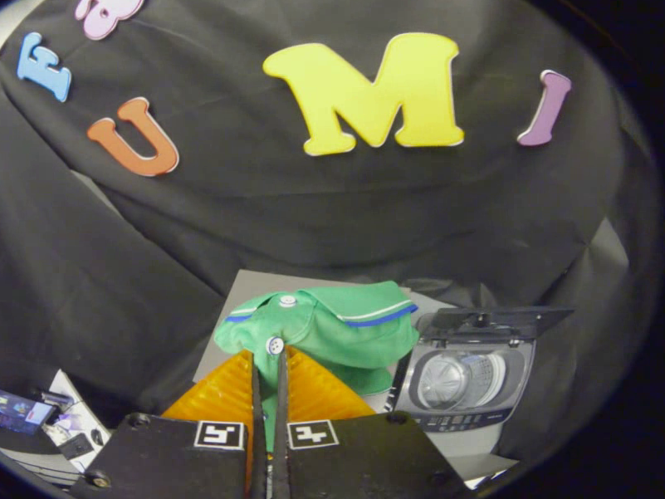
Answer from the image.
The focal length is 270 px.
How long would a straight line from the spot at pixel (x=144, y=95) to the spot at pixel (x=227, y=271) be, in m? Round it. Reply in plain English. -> A string stretched from the spot at pixel (x=144, y=95) to the spot at pixel (x=227, y=271) would measure 0.99 m.
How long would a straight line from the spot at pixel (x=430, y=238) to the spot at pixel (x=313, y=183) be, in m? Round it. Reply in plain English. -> A string stretched from the spot at pixel (x=430, y=238) to the spot at pixel (x=313, y=183) would measure 0.51 m.
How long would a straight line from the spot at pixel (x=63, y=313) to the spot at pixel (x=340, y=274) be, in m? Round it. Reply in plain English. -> A string stretched from the spot at pixel (x=63, y=313) to the spot at pixel (x=340, y=274) would measure 1.30 m.
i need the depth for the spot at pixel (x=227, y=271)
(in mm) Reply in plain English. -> The spot at pixel (x=227, y=271) sits 1219 mm from the camera.
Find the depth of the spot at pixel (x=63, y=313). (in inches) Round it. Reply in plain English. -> Seen from the camera, the spot at pixel (x=63, y=313) lies at a depth of 25 in.
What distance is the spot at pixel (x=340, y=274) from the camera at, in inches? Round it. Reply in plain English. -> The distance from the camera to the spot at pixel (x=340, y=274) is 51 in.
